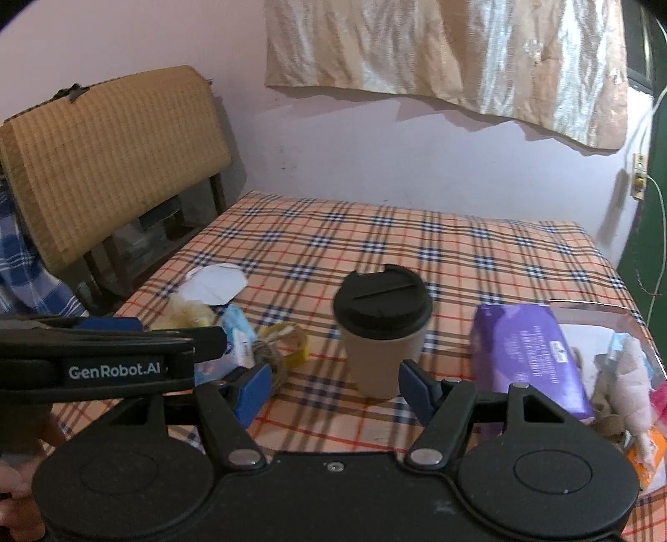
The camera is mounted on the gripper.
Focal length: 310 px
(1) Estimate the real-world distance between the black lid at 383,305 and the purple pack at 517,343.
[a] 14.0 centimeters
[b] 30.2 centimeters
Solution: a
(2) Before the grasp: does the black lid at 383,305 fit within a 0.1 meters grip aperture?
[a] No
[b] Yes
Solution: b
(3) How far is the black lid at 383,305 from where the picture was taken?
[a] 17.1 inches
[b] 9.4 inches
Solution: b
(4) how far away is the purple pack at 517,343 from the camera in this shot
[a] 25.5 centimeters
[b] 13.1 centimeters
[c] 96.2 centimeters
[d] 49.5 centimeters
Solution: a
